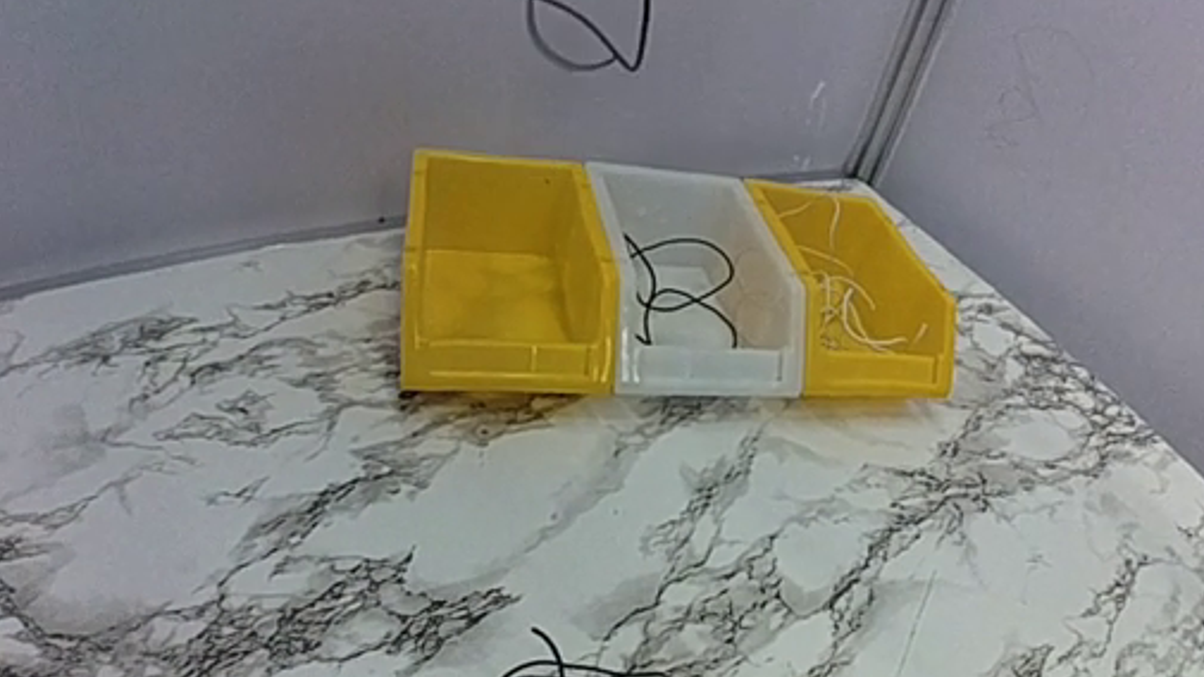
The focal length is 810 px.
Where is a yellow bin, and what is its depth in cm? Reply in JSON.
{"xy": [511, 277], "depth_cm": 55.7}
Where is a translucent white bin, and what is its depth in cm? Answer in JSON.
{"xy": [647, 208], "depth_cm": 57.7}
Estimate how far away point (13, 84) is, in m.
0.36
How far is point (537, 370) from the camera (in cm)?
44.3
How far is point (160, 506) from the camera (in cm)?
34.1
